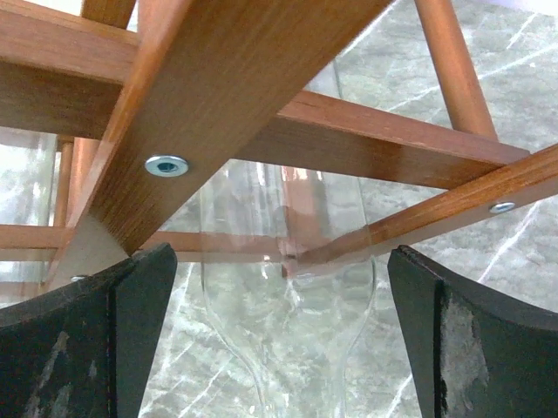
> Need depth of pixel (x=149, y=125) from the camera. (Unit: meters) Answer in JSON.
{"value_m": 0.062}
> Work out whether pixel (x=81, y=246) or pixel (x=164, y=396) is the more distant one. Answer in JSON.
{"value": "pixel (x=164, y=396)"}
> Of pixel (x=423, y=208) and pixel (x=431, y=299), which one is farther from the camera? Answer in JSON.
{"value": "pixel (x=423, y=208)"}
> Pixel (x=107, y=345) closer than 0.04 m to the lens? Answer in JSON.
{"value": false}
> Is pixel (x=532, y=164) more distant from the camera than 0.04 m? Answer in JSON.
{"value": true}
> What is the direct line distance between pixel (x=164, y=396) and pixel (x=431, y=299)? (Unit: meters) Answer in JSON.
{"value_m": 0.172}
